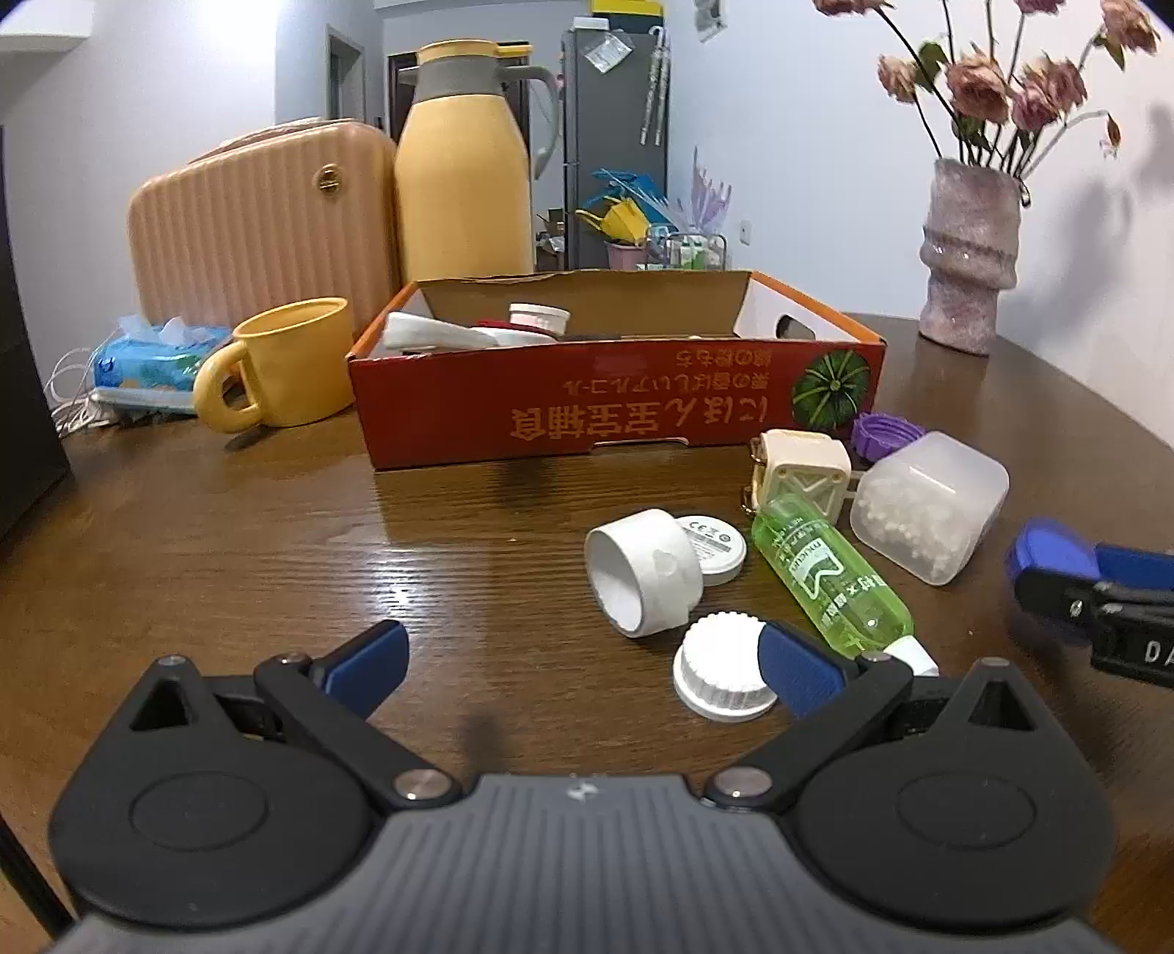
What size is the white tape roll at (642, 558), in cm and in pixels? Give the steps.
Actual span ≈ 4.2 cm
Opposite edges: (626, 517), (664, 629)
Span in pixels = √((664 − 626)² + (629 − 517)²) = 118 px
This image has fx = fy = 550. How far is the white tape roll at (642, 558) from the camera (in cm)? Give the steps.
Distance from the camera = focal length × actual span ÷ span in pixels = 550 × 4.2 ÷ 118 = 19.6 cm
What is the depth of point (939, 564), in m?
0.216
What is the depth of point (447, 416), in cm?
29.7
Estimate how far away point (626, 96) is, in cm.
241.1
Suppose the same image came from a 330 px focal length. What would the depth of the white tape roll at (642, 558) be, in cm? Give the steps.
Distance from the camera = focal length × actual span ÷ span in pixels = 330 × 4.2 ÷ 118 = 11.7 cm
